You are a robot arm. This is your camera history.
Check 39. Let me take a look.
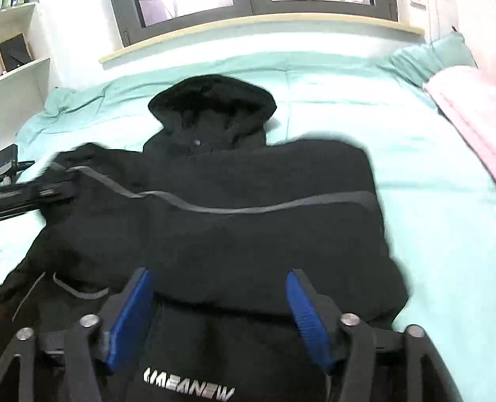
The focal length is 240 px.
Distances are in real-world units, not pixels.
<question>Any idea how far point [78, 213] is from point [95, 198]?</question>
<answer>It's about 3 cm.</answer>
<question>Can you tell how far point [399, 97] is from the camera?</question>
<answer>Around 57 cm.</answer>
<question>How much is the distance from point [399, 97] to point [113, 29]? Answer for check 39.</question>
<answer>Around 121 cm, point to point.</answer>
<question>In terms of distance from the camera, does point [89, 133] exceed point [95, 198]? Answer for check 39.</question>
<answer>Yes.</answer>
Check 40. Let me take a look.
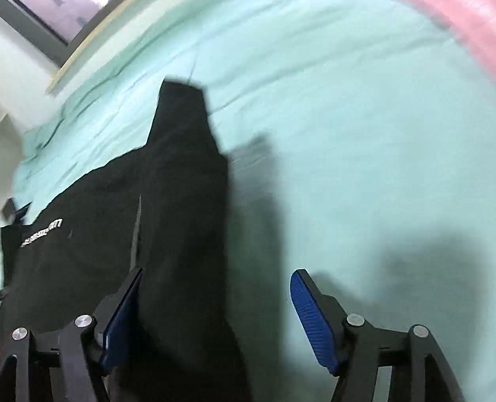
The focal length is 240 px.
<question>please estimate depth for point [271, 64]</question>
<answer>Looks like 35 cm.</answer>
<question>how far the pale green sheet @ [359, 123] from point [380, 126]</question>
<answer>Estimated: 2 cm.</answer>
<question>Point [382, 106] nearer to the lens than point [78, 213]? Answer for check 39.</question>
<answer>No.</answer>
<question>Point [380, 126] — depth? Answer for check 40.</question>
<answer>I'd estimate 21 cm.</answer>
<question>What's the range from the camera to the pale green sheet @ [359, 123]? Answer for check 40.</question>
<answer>Its depth is about 22 cm.</answer>
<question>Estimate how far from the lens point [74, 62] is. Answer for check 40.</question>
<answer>Maybe 78 cm.</answer>
